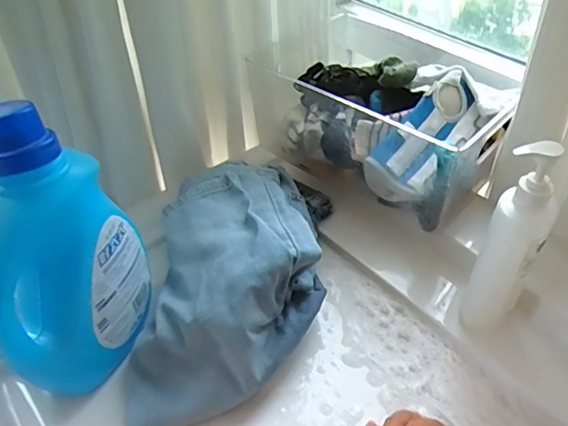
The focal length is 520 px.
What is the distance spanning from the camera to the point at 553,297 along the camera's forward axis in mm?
593

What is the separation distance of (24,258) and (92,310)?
0.087 metres

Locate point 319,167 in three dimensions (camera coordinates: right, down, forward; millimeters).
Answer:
(52, -64, 732)

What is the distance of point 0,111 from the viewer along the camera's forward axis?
44.2 centimetres

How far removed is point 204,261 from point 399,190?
258mm

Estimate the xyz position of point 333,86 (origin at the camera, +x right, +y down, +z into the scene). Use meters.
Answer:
(0.073, -0.183, 0.743)

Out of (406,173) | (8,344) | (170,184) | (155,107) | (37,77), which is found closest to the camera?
(8,344)

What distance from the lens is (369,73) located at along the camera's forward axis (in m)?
0.767

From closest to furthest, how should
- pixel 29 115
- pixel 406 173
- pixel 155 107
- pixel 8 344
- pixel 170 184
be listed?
pixel 29 115 → pixel 8 344 → pixel 406 173 → pixel 155 107 → pixel 170 184

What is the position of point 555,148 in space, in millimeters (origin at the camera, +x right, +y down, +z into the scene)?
(239, -57, 444)

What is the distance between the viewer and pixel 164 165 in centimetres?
79.9

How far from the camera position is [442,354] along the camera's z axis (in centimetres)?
58.0

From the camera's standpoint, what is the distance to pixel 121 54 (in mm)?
634

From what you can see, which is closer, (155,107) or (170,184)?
(155,107)

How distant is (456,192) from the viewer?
62.5cm

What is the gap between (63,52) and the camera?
22.12 inches

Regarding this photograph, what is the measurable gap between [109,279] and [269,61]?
0.410 m

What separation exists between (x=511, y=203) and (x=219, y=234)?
1.035ft

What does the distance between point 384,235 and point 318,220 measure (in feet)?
0.333

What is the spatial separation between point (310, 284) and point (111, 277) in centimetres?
21.4

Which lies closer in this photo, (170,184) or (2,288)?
(2,288)

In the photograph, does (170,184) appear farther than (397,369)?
Yes

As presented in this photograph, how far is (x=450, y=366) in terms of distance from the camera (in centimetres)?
56.9
